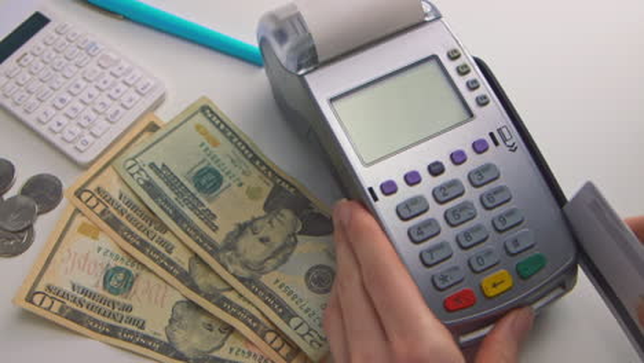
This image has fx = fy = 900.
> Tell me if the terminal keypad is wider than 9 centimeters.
no
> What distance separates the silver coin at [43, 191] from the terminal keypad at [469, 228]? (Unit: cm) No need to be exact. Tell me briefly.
Approximately 25 centimeters.
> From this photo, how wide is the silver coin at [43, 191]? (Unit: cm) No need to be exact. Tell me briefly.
Close to 2 centimeters.
